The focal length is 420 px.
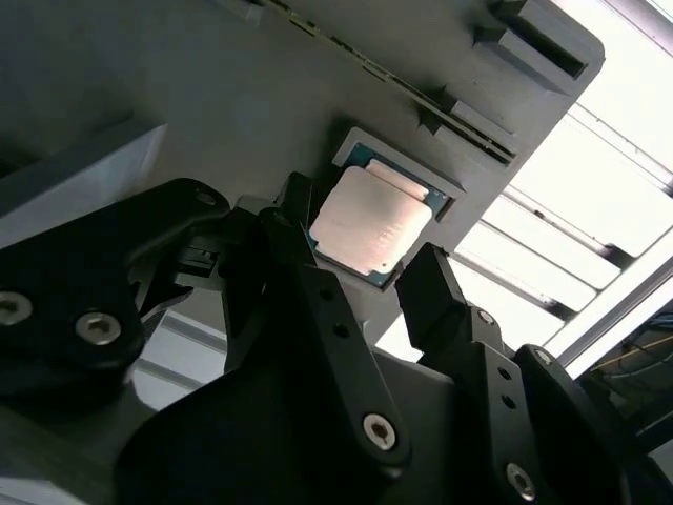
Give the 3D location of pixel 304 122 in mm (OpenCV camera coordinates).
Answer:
(-13, -54, 175)

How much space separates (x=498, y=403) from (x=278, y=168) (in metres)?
0.136

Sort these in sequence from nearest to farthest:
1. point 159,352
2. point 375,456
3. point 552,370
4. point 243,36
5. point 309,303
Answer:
1. point 375,456
2. point 309,303
3. point 552,370
4. point 243,36
5. point 159,352

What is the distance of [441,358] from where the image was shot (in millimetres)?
110

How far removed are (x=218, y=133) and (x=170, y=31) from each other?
4.1 centimetres

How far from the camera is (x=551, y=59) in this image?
14.5cm

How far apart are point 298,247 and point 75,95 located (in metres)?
0.135

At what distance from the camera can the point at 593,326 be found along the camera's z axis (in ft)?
0.765

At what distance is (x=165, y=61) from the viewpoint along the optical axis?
0.164 m

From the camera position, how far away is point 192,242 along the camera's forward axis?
0.100 meters

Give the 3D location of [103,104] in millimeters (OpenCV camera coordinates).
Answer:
(-97, -61, 172)

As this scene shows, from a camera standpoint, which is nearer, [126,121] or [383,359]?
[383,359]

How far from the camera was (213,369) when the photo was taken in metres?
0.252

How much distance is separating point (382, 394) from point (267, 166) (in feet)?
0.444

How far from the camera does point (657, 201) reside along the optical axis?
0.197m

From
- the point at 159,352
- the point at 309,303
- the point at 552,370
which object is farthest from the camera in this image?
the point at 159,352

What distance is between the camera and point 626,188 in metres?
0.194

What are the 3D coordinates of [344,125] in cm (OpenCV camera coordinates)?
(0.4, -5.2, 17.5)

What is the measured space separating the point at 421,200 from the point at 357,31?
0.071m

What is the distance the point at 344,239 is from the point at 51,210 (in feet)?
0.356

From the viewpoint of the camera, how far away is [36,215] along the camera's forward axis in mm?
109

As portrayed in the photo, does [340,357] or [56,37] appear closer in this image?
[340,357]

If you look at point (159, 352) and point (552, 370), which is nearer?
point (552, 370)
